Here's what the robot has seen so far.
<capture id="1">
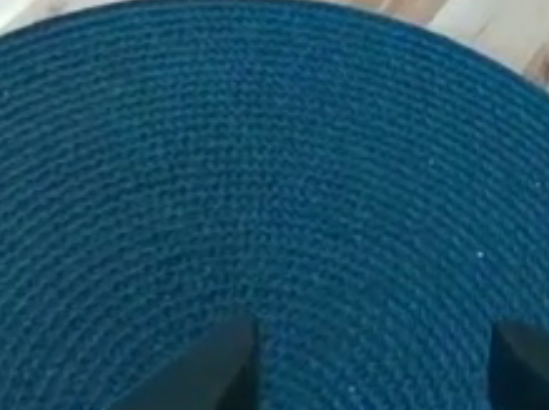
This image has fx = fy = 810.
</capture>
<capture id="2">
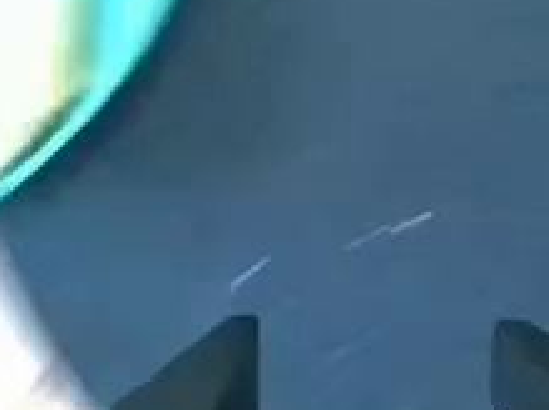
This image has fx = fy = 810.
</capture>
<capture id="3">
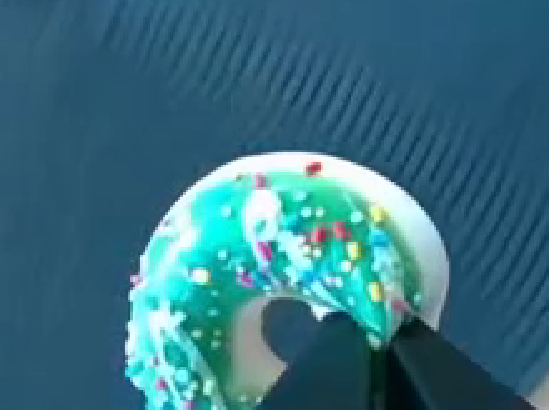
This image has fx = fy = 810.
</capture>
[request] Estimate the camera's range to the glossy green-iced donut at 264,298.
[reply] About 11.9 cm.
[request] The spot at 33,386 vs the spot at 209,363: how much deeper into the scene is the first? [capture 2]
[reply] I'd say 14.5 cm.
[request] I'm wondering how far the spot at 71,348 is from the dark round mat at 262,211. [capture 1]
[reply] I get 8.3 cm.
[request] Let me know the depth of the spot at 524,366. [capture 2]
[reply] Around 9.0 cm.
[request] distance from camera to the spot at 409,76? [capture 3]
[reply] Looks like 27.6 cm.
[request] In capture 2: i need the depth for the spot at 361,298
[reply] Roughly 22.1 cm.
